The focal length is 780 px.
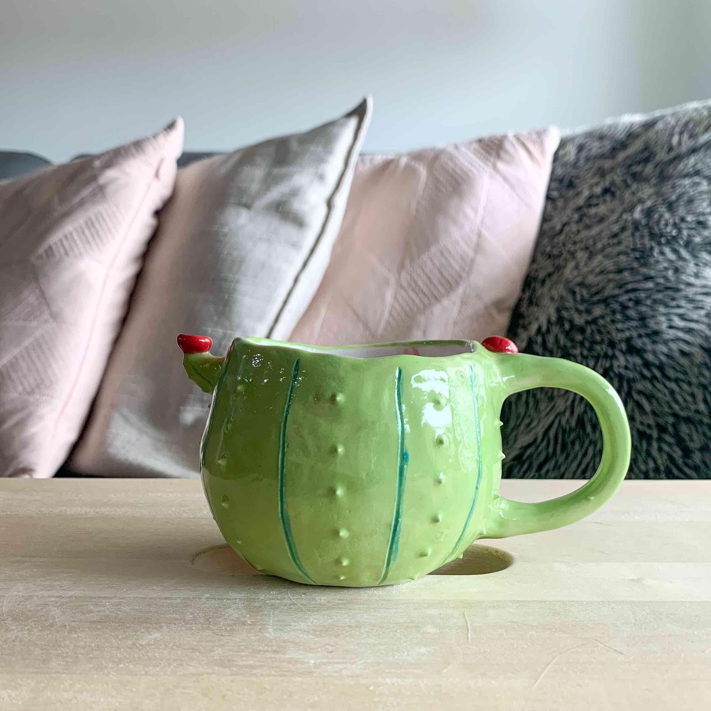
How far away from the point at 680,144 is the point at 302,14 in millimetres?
1412

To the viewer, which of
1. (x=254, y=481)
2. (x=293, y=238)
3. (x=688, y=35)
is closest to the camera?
(x=254, y=481)

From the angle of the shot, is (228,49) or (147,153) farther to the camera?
(228,49)

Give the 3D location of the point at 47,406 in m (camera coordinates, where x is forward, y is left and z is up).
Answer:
(0.93, 0.37, -0.06)

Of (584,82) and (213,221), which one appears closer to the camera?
(213,221)

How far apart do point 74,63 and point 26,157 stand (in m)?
0.68

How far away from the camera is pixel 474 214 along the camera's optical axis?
1.03m

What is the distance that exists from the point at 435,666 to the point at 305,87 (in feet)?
6.58

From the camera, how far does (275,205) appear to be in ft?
3.31

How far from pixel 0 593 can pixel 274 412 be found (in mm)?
164

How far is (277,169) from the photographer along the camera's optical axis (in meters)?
1.04

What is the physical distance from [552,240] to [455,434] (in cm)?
71

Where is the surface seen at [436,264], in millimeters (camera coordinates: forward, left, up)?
(1014, -106, 119)

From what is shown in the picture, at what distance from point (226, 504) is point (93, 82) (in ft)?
6.87

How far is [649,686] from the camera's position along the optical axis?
286 millimetres

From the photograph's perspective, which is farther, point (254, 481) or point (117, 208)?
point (117, 208)

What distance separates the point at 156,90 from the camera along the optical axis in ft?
7.07

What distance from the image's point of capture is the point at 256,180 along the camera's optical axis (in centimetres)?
104

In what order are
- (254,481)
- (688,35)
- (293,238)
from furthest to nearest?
(688,35) → (293,238) → (254,481)

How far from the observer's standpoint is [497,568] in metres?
0.44

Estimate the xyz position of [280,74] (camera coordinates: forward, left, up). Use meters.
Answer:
(2.11, 0.21, 0.77)

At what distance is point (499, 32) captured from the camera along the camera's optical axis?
2.01 m

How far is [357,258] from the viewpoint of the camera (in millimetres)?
1061
